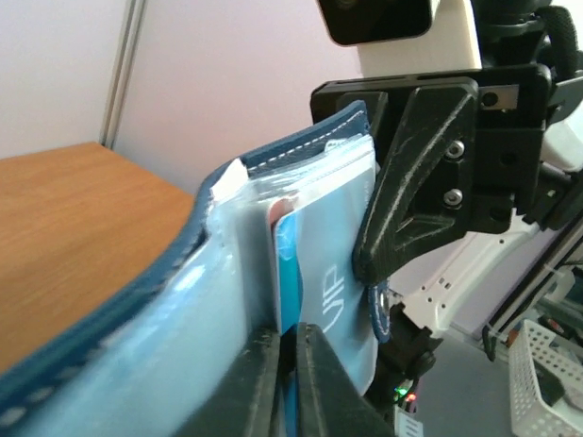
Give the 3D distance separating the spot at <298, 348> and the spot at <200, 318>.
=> 2.4 centimeters
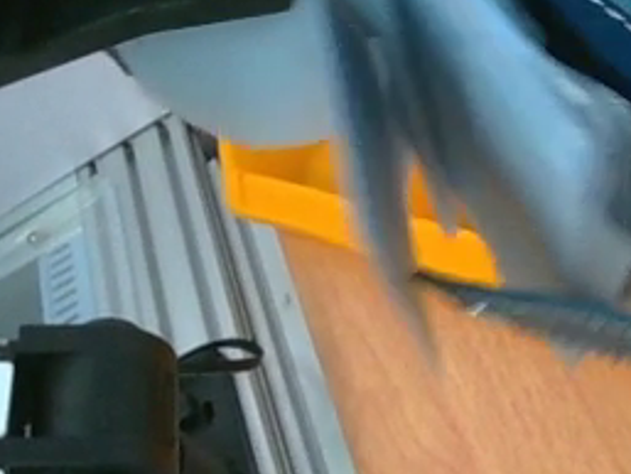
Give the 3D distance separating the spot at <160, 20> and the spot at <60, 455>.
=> 24.6 centimeters
